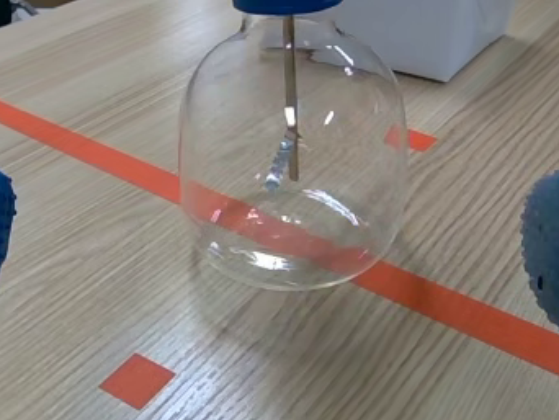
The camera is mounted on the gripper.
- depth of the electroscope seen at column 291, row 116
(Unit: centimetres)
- 21.6 centimetres.
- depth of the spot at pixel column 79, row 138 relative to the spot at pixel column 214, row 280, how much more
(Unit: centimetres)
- 10.9 centimetres.
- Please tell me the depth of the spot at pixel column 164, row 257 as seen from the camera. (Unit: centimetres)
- 28.8 centimetres.
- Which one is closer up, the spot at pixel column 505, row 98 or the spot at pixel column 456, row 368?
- The spot at pixel column 456, row 368.
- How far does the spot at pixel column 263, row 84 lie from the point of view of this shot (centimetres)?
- 21.7 centimetres.
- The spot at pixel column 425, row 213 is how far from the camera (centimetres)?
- 31.2 centimetres.
